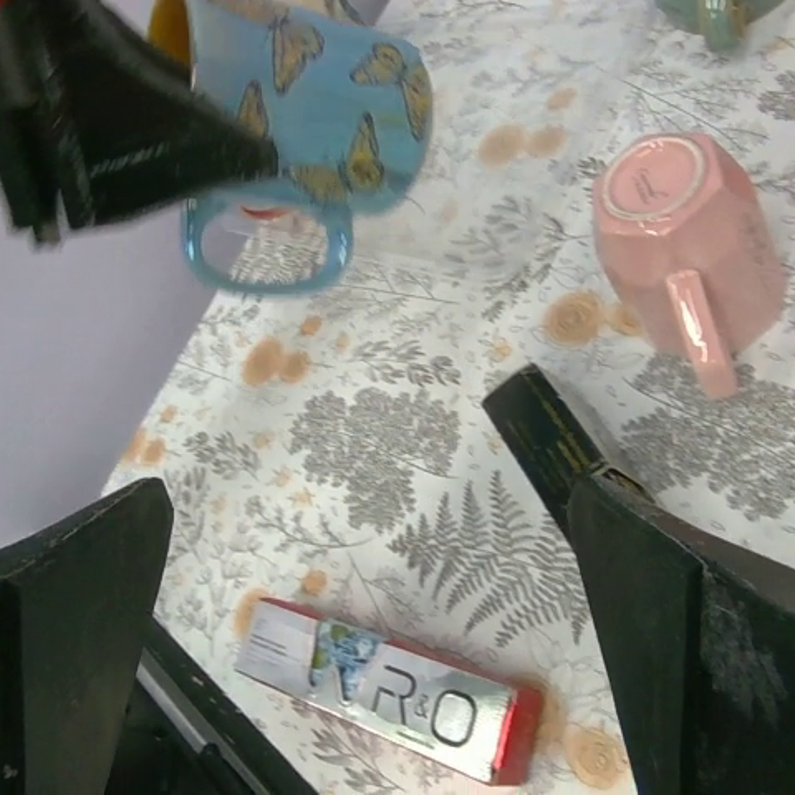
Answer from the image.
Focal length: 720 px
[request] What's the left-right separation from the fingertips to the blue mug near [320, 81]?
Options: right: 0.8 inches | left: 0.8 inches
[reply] left: 0.8 inches
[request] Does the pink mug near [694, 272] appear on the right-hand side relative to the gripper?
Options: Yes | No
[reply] Yes
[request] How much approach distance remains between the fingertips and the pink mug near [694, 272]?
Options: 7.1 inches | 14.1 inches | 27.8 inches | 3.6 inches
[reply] 7.1 inches
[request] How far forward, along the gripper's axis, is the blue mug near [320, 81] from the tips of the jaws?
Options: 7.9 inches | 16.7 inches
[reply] 7.9 inches
